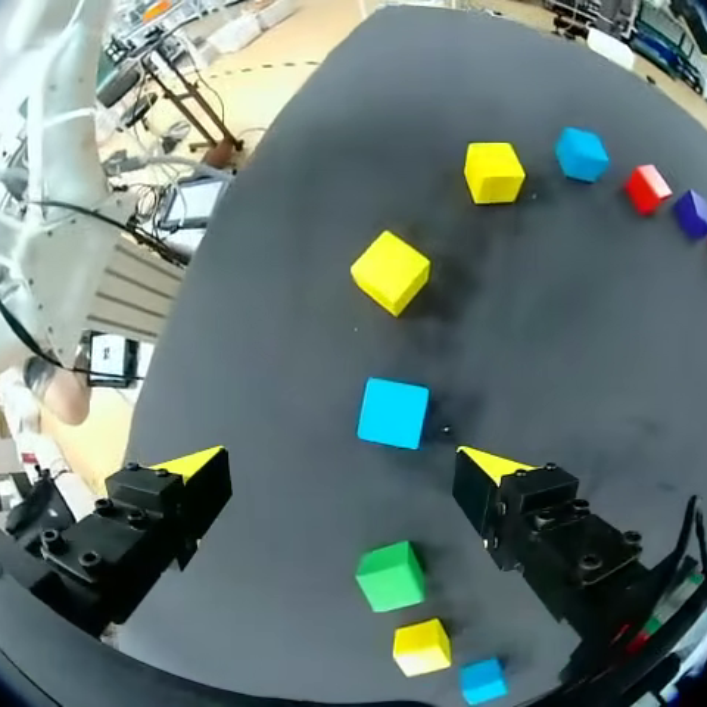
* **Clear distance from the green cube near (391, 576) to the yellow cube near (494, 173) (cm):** 21 cm
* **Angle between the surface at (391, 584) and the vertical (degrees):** 89 degrees
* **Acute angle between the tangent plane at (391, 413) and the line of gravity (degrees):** 89 degrees
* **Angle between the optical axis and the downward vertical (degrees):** 13 degrees
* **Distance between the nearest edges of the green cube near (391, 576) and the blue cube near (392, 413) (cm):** 6 cm
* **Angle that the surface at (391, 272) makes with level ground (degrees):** 1 degree
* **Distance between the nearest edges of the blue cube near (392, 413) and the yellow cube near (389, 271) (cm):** 3 cm
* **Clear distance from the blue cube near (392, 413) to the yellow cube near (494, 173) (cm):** 12 cm
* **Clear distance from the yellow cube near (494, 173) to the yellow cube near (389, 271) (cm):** 7 cm
